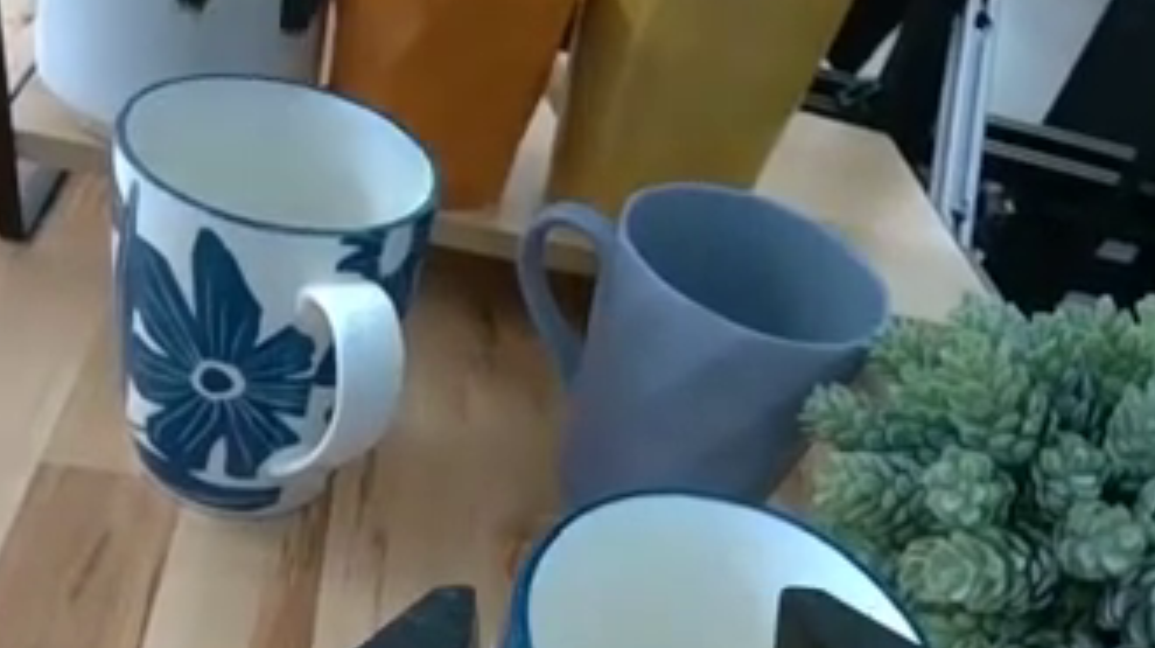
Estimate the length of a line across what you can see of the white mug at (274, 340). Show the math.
Physical span: about 12.6 cm
Edges: (274, 82), (274, 513)
Apparent span = 513 - 82 = 431 px
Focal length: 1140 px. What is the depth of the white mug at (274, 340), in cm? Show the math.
Distance from the camera = focal length * physical span / apparent span = 1140 * 12.6 / 431 = 33.3 cm
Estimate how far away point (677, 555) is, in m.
0.231
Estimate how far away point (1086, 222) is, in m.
0.770
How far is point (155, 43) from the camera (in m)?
0.368
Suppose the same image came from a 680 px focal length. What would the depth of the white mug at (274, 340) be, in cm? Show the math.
Distance from the camera = focal length * physical span / apparent span = 680 * 12.6 / 431 = 19.9 cm
